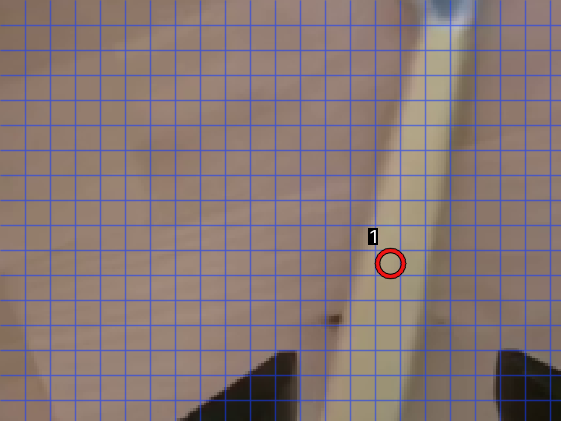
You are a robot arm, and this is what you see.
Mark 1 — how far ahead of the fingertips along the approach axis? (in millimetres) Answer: 33 mm.
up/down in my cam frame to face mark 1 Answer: Up.
